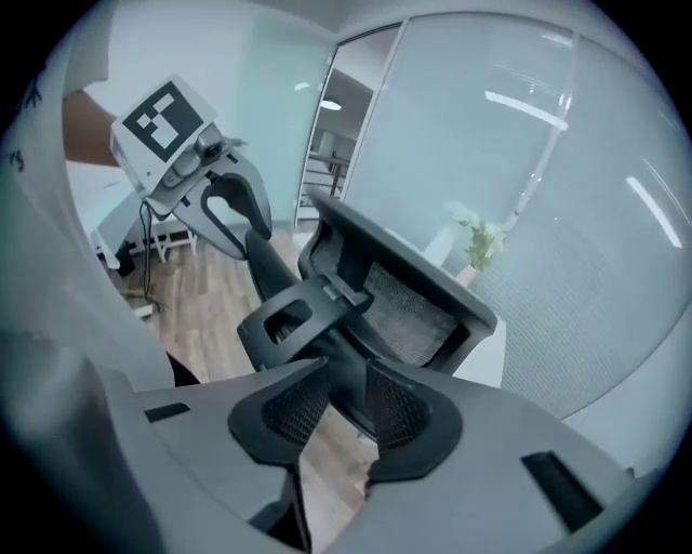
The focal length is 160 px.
Looking at the spot at [233, 373] and the spot at [474, 203], the camera sits closer to the spot at [474, 203].
The camera is separated from the spot at [202, 195] by 12.5 cm.
The spot at [483, 192] sits 59.5 cm from the camera.
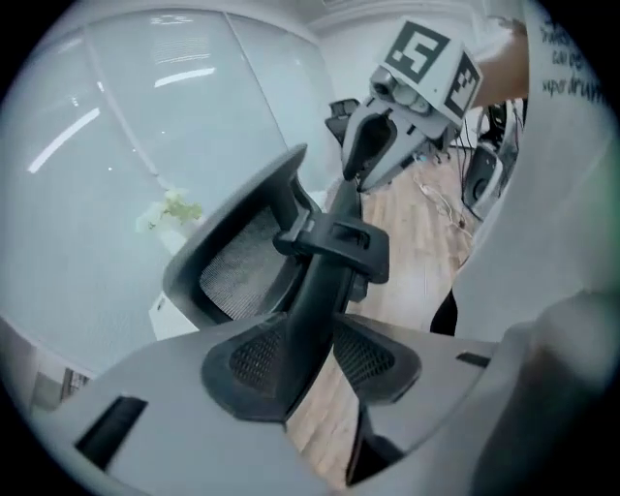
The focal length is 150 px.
Looking at the spot at [403, 287] and the spot at [378, 217], the camera sits closer to the spot at [403, 287].
The camera is separated from the spot at [211, 202] by 78.3 cm.
The spot at [331, 116] sits 122.4 cm from the camera.
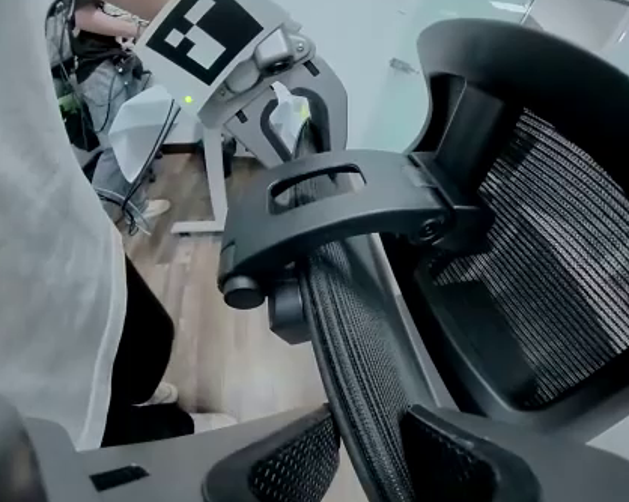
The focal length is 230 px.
Looking at the spot at [381, 117] and the spot at [179, 229], the camera sits closer to the spot at [179, 229].
The camera is separated from the spot at [172, 368] by 81.9 cm.
The spot at [185, 155] sits 193.5 cm from the camera.
